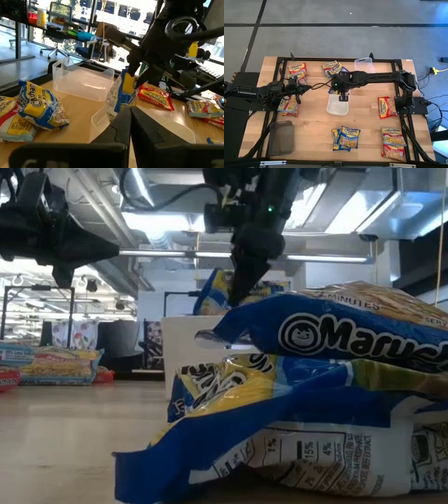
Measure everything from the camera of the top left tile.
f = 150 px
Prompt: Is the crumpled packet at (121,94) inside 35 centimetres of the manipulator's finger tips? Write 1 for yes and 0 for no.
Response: 1

